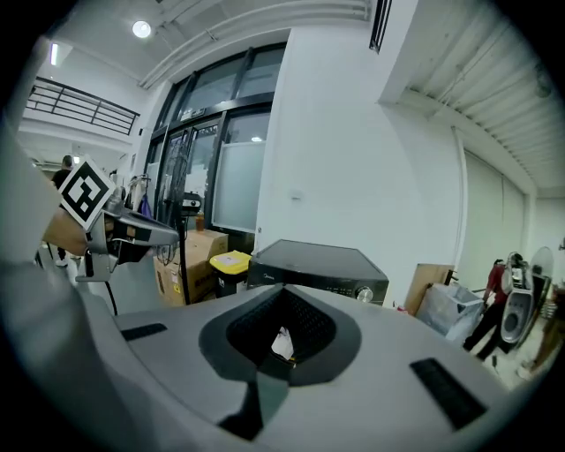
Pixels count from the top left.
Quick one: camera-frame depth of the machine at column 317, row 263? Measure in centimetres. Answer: Around 58.3cm.
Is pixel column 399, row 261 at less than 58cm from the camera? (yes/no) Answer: No
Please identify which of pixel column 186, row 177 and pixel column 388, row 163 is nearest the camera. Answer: Pixel column 388, row 163 is nearer.
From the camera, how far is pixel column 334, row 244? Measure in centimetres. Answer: Approximately 116.5cm.
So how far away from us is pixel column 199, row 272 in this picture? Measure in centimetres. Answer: Approximately 114.9cm.
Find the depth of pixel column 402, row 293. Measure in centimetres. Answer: Maybe 102.1cm.
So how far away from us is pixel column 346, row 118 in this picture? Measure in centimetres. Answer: Roughly 106.1cm.
